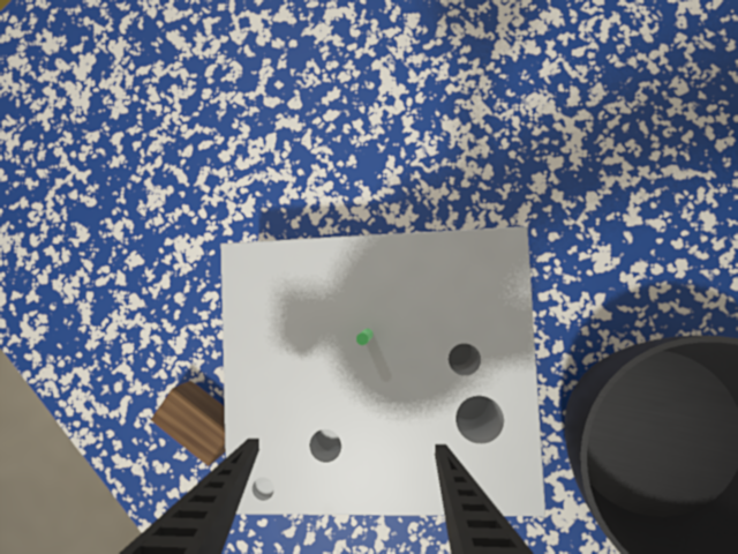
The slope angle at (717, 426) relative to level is 0 deg.
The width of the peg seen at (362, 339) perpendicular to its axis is 0.006 metres.
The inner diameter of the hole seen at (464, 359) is 0.017 metres.
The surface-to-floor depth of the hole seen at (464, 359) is 0.034 metres.
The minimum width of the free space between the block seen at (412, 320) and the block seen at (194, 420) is 0.011 metres.
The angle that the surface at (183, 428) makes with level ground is 0 deg.
